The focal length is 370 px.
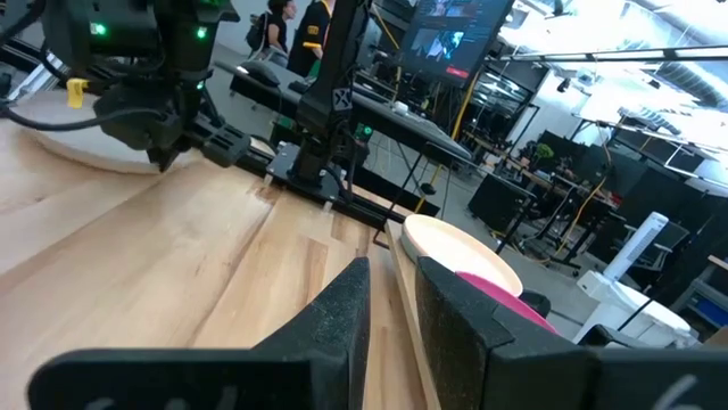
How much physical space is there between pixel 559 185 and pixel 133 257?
427.6 cm

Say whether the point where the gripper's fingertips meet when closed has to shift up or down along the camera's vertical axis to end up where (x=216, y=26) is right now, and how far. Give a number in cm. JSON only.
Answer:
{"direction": "up", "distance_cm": 19.2}

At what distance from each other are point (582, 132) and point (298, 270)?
5369 millimetres

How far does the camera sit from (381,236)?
0.63 m

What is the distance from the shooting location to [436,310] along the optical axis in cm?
8.8

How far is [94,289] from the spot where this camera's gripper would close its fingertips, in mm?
280

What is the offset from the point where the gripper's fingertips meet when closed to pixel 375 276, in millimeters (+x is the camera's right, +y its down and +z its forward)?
(5, 76, 393)

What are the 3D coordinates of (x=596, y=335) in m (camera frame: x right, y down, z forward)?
(0.114, 0.063, 0.179)

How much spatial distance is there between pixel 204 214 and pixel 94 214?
0.11 meters

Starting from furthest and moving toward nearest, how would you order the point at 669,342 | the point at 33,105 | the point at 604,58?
1. the point at 604,58
2. the point at 669,342
3. the point at 33,105

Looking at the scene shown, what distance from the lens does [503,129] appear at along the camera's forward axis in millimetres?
5050

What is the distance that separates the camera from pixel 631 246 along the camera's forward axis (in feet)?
11.28

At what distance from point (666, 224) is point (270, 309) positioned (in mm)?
4393

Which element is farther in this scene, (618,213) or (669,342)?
(618,213)

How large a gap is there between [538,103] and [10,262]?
5.52 m

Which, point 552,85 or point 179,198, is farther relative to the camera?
point 552,85

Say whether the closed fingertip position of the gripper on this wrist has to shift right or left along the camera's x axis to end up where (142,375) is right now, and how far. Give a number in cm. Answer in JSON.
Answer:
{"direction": "left", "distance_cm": 3.1}

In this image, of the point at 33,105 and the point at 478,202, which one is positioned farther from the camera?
the point at 478,202

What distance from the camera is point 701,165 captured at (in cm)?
428.4

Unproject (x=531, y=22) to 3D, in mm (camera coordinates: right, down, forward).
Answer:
(2159, -2375, 4725)

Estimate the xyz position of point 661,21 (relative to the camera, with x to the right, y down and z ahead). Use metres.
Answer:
(3.128, -1.950, 3.851)

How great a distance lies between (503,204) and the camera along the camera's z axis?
3493 millimetres

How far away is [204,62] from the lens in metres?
0.36

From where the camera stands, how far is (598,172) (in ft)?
13.62

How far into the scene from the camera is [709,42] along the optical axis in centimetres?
358.0

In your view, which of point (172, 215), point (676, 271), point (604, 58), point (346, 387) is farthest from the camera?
point (604, 58)
